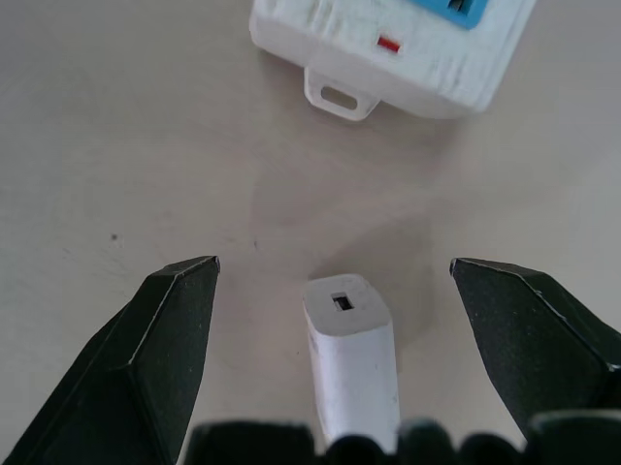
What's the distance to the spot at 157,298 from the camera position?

around 7.0cm

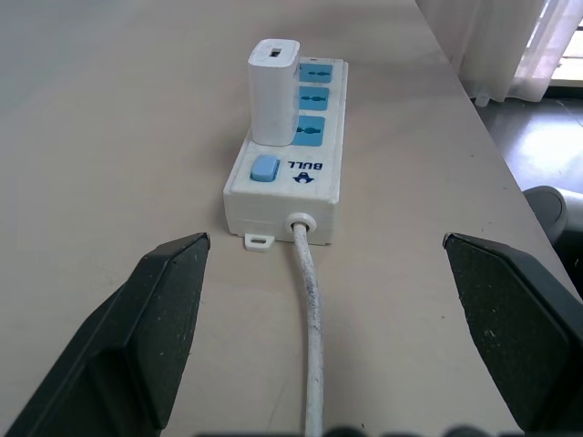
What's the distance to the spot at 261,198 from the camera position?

around 17.3cm

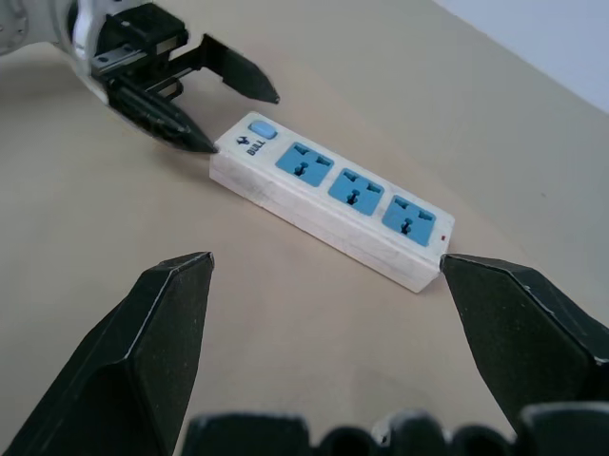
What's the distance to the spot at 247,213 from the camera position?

around 26.7cm

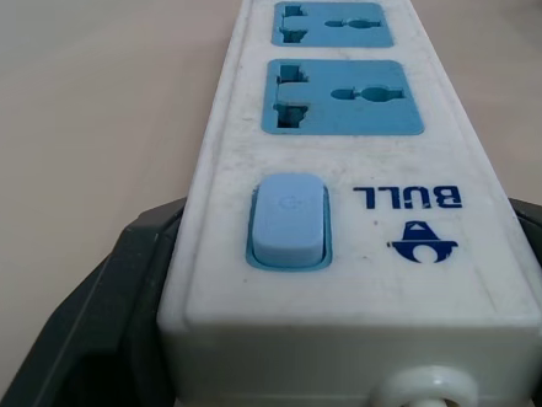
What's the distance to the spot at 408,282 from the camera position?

around 6.8cm

